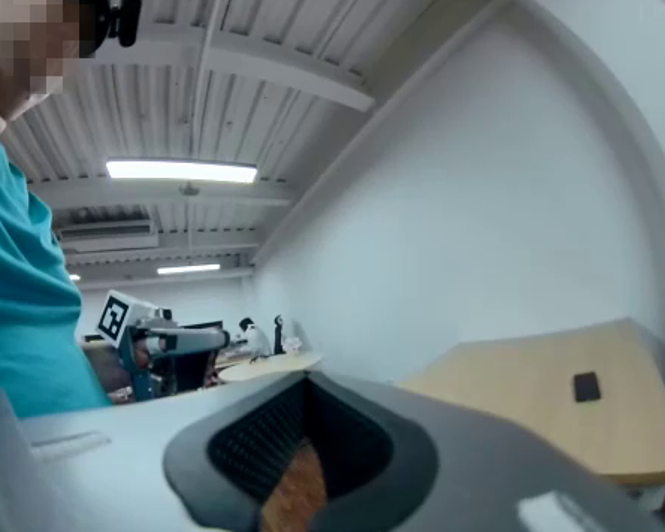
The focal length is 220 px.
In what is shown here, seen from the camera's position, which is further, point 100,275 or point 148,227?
point 100,275

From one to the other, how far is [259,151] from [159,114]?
3.547 ft

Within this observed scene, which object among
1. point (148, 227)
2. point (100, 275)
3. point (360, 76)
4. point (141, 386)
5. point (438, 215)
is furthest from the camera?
point (100, 275)

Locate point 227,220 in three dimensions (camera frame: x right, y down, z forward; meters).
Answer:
(-1.785, -0.796, 3.582)

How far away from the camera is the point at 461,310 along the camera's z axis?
136.9cm

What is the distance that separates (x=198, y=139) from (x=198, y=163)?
2.215 feet

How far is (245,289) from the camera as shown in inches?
200.61

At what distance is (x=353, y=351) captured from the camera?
91.18 inches

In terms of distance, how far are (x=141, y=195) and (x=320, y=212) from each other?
2.022 meters

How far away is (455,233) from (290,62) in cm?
156.4

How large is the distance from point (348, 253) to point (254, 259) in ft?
9.954

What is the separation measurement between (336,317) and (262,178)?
196.5cm

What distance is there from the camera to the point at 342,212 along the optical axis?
7.460 ft

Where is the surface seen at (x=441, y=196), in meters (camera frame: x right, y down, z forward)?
(0.728, -0.458, 1.415)

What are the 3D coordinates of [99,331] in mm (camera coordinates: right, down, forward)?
(-303, 86, 200)

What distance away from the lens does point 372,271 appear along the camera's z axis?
2009 mm

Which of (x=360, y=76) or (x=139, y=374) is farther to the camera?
(x=360, y=76)

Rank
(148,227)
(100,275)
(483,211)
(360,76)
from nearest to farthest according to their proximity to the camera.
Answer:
(483,211), (360,76), (148,227), (100,275)

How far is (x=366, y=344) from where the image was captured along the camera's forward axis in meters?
2.136

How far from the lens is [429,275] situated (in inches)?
61.10

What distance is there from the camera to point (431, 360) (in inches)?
61.14

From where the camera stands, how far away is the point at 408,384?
927 millimetres

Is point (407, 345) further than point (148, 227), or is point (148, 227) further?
point (148, 227)
